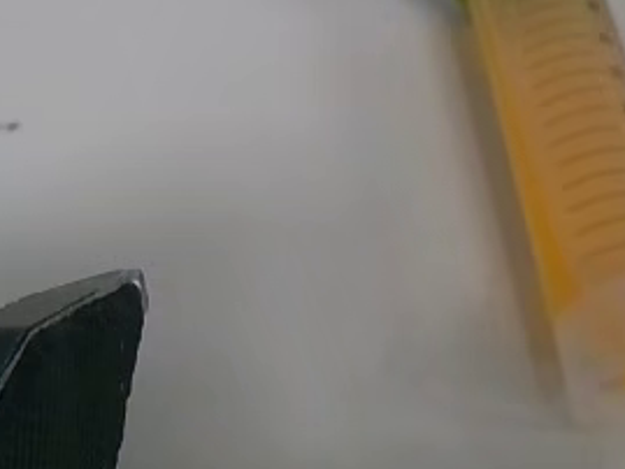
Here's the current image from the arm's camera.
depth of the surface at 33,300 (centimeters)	9
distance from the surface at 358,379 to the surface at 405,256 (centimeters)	3
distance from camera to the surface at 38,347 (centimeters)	8
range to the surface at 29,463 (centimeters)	7
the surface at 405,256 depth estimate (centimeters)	18
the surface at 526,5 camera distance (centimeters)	19
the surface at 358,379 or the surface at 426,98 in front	surface at 358,379
